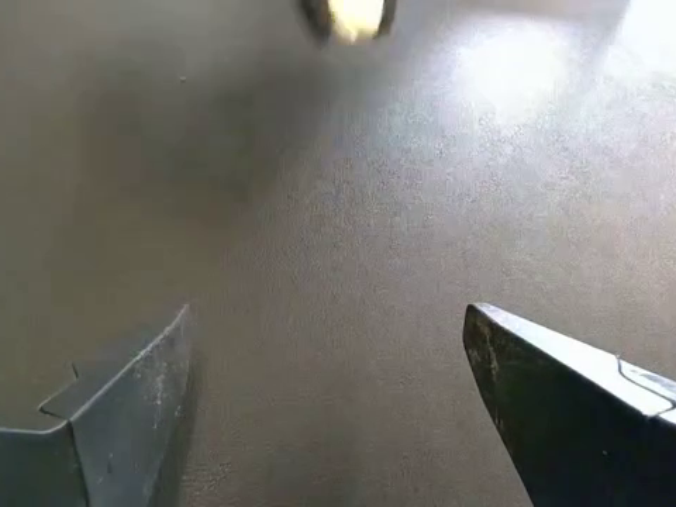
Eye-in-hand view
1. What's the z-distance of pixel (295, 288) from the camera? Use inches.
Pixel (295, 288) sits about 5.3 in away.
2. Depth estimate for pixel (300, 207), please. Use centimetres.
About 15.3 cm from the camera.
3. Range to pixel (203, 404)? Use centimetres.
11.1 cm.
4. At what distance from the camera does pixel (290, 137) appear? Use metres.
Its depth is about 0.171 m.
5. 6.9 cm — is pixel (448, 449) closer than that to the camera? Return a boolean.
false
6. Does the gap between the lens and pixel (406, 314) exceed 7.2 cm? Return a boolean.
true
